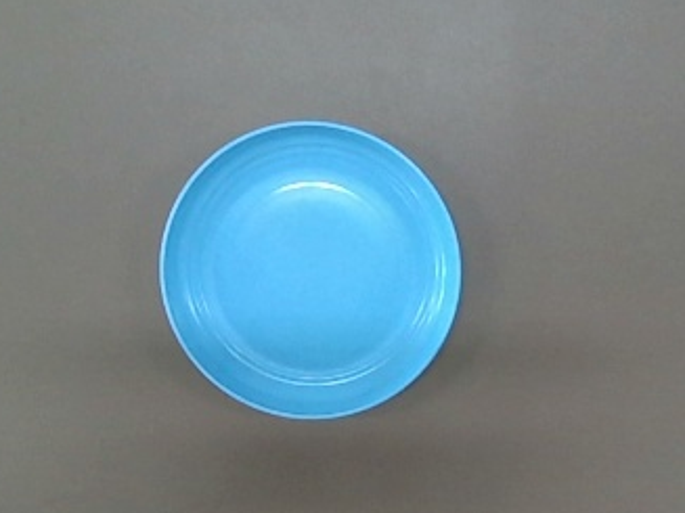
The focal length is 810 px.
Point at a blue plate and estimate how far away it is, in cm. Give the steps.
Position in the image: (308, 246)
Edges: (160, 270), (459, 270)
Span in pixels = 459 - 160 = 299 px
Actual span ≈ 19.6 cm
Depth = focal length · actual span / span in pixels = 810 · 19.6 / 299 = 53.1 cm
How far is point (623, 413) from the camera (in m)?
0.576
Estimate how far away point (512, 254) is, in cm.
55.6
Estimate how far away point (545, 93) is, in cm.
53.9
